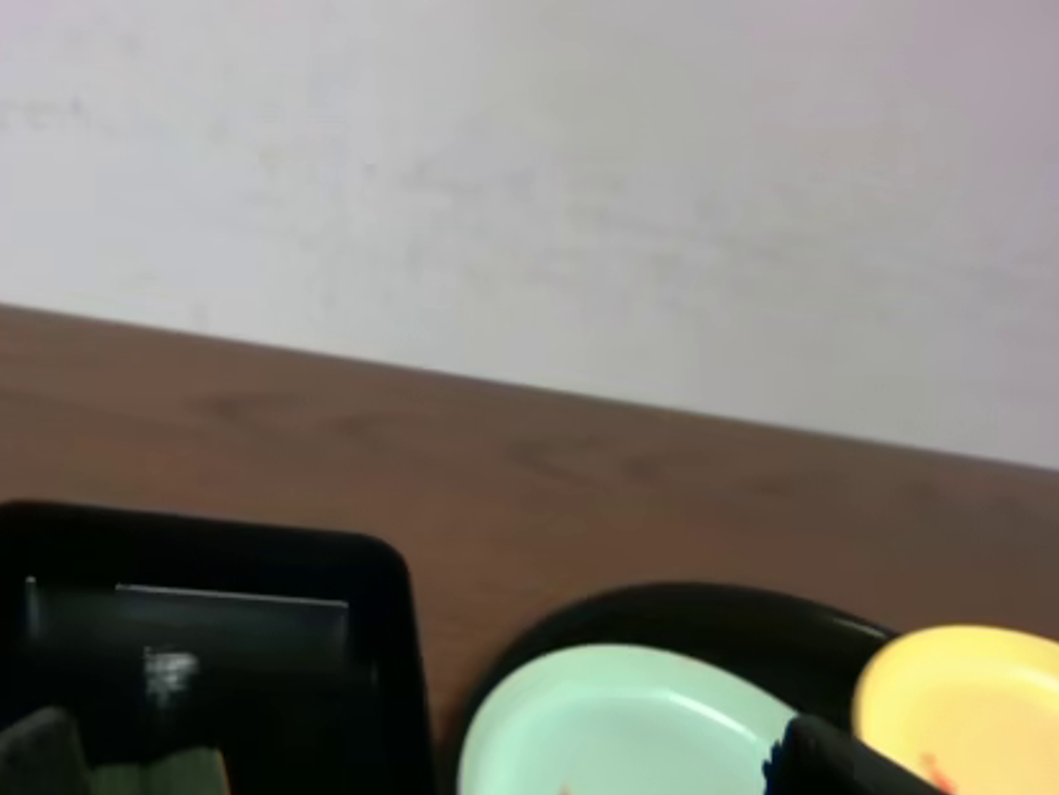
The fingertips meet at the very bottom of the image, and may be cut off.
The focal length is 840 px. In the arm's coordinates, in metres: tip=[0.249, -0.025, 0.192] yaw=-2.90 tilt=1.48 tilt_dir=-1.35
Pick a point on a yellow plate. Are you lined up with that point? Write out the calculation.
Yellow plate: pixel (1057, 744)
Where the gripper would land if lowered straight down: below the image
Offset right in the image ~ 0.356 m
Offset up in the image ~ 0.211 m
Image right, in the arm's axes = (cos(yaw), sin(yaw)) = (cos(-2.90), sin(-2.90)) = (-0.971, -0.239)
Image up, in the arm's axes = (-sin(yaw), cos(yaw)) = (0.239, -0.971)
Move = offset right * image right + offset up * image up = 0.356 * (-0.971, -0.239) + 0.211 * (0.239, -0.971) = (-0.295, -0.290) m
Target = tip + move = (0.249, -0.025) + (-0.295, -0.290) = (-0.046, -0.315) m
Length of the move = sqrt((-0.295)**2 + (-0.290)**2) = 0.414 m
Lined up (within 0.02 m)? 0.414 >= 0.02, so no
